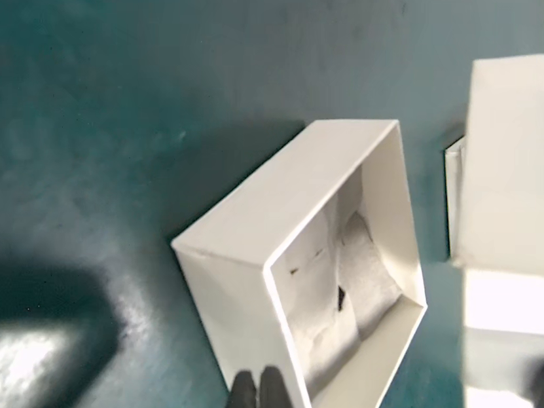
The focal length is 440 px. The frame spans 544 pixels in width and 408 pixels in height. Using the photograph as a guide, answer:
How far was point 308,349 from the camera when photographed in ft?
0.513

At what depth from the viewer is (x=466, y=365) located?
0.317 ft

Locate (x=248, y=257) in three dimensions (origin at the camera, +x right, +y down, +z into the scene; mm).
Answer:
(-5, 11, 100)

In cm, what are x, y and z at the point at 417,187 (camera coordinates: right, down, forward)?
(7.8, -1.0, 23.9)

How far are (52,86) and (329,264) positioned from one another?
0.107 metres

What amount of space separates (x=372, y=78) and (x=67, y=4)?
136mm

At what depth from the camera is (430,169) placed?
0.253m

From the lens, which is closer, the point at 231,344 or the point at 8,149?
the point at 8,149

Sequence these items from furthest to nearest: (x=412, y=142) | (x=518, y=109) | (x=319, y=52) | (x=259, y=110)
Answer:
(x=412, y=142)
(x=319, y=52)
(x=259, y=110)
(x=518, y=109)

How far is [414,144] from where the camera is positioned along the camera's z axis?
233 millimetres

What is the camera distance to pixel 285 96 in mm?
144

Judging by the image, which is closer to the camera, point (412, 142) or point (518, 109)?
point (518, 109)

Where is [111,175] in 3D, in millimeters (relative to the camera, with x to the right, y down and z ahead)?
(-36, -6, 98)

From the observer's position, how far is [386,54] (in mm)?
198

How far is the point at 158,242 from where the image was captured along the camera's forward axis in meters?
0.110

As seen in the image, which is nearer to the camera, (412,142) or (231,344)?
(231,344)

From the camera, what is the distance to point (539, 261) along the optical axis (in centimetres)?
8.0

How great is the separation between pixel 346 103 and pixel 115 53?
103 millimetres

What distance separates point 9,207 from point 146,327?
1.73 inches

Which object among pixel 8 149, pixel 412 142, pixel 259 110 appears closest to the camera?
pixel 8 149

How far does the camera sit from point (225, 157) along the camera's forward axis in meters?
0.125

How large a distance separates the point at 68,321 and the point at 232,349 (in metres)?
0.044

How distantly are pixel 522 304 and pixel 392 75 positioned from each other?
0.472ft
